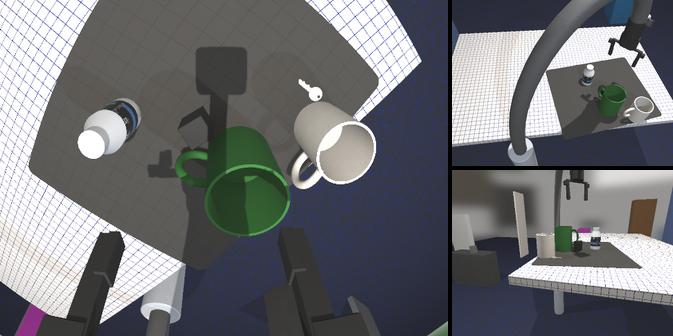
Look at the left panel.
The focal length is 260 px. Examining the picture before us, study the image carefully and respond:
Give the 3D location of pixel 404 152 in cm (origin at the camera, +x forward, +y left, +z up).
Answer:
(114.3, -94.1, 8.4)

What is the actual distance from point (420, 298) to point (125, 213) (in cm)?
284.0

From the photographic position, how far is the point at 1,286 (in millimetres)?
1638

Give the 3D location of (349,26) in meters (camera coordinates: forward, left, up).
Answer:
(0.278, -0.161, 0.183)

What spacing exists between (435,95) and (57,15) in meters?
1.507

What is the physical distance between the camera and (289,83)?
0.313 meters

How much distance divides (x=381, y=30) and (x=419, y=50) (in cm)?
101.3

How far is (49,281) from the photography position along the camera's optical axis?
486 millimetres

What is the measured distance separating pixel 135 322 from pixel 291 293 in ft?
4.091

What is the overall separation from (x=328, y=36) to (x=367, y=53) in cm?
6.4

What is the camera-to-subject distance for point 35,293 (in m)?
0.516

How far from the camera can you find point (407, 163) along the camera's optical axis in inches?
46.18

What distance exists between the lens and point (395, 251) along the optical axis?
148.0cm

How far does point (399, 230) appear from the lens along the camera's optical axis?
4.555 feet

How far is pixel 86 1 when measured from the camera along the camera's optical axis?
0.831 ft

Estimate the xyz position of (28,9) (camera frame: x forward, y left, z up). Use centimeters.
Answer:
(24.5, 27.0, 22.2)

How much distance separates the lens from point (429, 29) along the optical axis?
33.49 inches

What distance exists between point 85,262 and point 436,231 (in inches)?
82.23
